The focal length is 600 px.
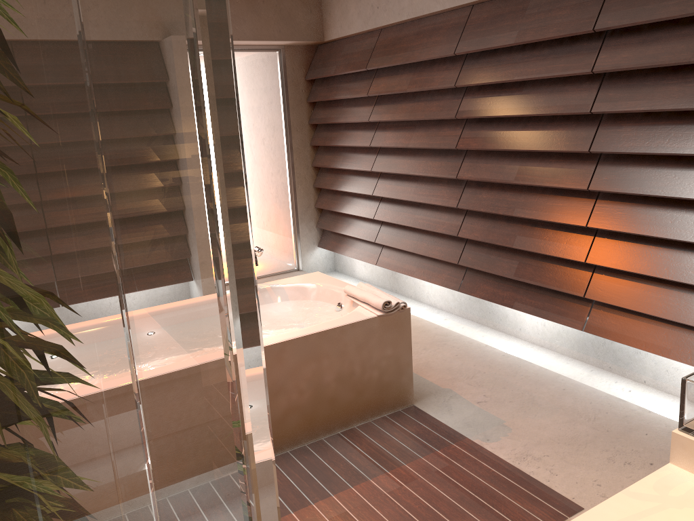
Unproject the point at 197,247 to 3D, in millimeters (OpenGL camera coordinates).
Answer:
(-80, 7, -322)

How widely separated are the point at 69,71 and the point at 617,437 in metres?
2.74

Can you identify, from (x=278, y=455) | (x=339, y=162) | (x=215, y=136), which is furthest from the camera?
(x=339, y=162)

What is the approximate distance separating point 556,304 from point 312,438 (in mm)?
1619

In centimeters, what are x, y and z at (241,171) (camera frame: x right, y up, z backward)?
(-6, 5, -33)

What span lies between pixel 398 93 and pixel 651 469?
9.80ft

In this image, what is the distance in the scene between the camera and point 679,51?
8.39 ft

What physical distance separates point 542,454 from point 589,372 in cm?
104

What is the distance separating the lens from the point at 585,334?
3.42 metres

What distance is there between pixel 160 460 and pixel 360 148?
185 inches

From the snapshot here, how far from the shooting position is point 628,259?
9.63ft

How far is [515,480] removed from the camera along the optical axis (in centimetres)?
230

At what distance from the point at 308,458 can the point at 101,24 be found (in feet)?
8.03

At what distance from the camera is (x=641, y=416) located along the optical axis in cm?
271

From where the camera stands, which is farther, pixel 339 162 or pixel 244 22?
pixel 339 162

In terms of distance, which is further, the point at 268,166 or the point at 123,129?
the point at 268,166

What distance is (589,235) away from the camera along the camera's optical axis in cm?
315

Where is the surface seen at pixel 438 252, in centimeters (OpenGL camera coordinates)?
(63, 6, -417)

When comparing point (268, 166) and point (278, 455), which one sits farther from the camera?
point (268, 166)

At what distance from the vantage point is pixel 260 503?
0.37 meters

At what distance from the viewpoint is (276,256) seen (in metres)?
5.51

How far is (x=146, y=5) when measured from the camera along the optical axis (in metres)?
0.29

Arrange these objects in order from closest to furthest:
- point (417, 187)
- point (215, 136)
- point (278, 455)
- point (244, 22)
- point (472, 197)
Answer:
point (215, 136) → point (278, 455) → point (472, 197) → point (417, 187) → point (244, 22)
